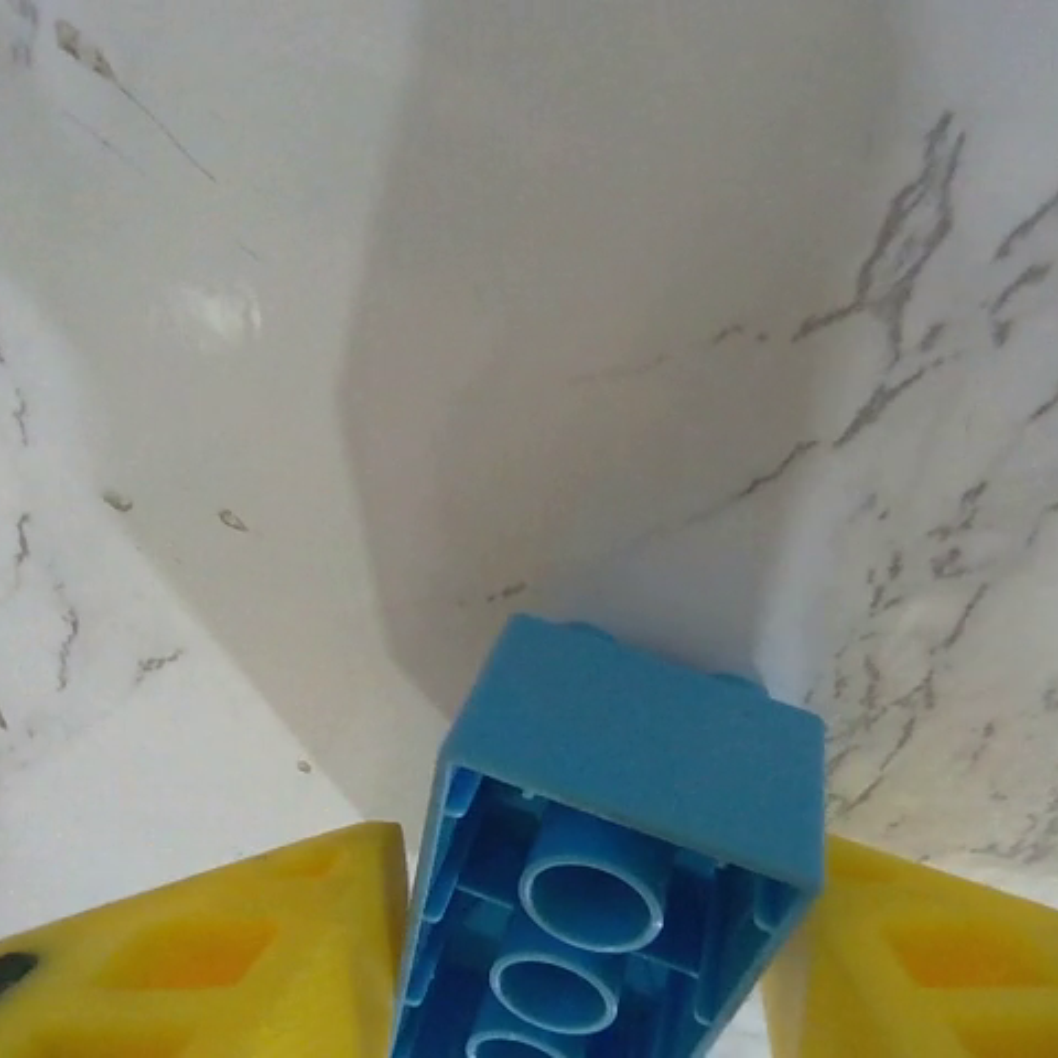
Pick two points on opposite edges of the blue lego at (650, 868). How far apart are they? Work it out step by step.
Physical size ≈ 3.2 cm
Endpoints: (425, 831), (815, 896)
Size in pixels = √((815 - 425)² + (896 - 831)²) = 395 px
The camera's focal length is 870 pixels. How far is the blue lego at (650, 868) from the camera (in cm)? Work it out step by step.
Distance from the camera = focal length × physical size / size in pixels = 870 × 3.2 / 395 = 7.0 cm
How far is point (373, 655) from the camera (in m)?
0.099
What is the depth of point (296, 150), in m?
0.071
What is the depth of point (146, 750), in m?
0.120
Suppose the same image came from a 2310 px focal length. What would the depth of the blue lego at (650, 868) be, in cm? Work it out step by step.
Distance from the camera = focal length × physical size / size in pixels = 2310 × 3.2 / 395 = 18.7 cm
